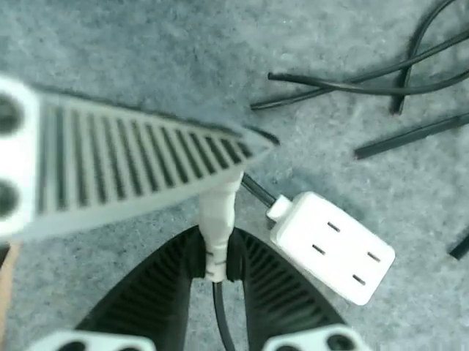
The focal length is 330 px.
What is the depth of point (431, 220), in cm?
16.2
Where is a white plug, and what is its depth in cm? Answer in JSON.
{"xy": [220, 208], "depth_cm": 9.2}
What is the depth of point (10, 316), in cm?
15.2
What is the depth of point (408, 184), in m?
0.162
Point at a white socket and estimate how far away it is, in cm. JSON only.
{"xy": [334, 248], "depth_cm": 13.9}
